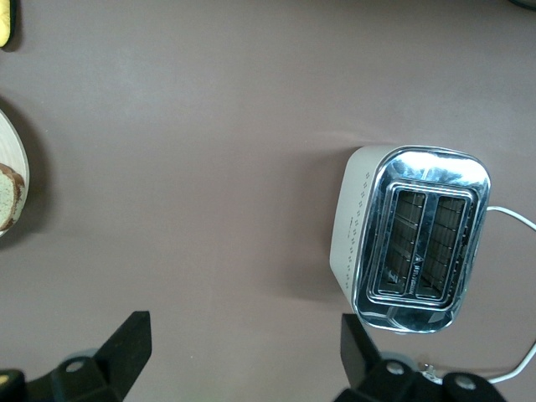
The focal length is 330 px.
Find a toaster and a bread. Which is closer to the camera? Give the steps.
Toaster: pixel (410, 213), depth ~ 42.5 cm
Bread: pixel (12, 182), depth ~ 51.1 cm
Comparison: 42.5 < 51.1
Answer: toaster
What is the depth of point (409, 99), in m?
0.557
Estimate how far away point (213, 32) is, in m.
0.532
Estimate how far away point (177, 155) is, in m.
0.566
